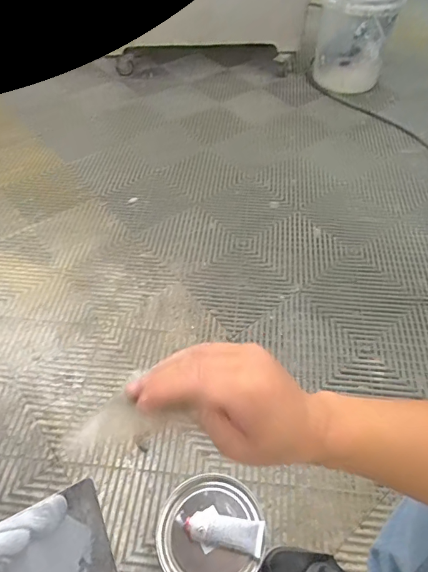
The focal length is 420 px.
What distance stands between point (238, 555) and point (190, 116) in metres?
1.251

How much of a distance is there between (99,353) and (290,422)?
0.699 metres

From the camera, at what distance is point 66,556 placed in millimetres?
255

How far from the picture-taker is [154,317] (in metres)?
0.949

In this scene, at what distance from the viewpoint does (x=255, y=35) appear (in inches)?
59.43

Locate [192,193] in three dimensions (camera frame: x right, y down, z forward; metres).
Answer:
(-0.062, -0.264, 1.200)

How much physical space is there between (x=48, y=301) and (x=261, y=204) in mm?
611

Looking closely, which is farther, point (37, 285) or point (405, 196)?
point (405, 196)

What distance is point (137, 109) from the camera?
1458 mm

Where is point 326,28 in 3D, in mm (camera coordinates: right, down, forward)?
(375, -858, 1371)

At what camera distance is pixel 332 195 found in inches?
47.32

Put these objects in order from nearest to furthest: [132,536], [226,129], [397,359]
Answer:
[132,536] → [397,359] → [226,129]

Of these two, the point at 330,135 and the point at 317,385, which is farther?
the point at 330,135

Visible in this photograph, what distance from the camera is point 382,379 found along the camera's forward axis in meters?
0.853

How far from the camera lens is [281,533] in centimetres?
68.5

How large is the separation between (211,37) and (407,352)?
4.361 ft

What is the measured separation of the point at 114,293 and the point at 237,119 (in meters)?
0.766

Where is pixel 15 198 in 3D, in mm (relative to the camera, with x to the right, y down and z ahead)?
(-546, -241, 1183)

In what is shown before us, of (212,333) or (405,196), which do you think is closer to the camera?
(212,333)

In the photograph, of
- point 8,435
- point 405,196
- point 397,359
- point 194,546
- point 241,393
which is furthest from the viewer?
point 405,196

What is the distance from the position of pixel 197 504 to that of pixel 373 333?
519mm

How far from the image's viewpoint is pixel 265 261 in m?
1.053

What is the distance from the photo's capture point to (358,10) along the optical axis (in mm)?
1266
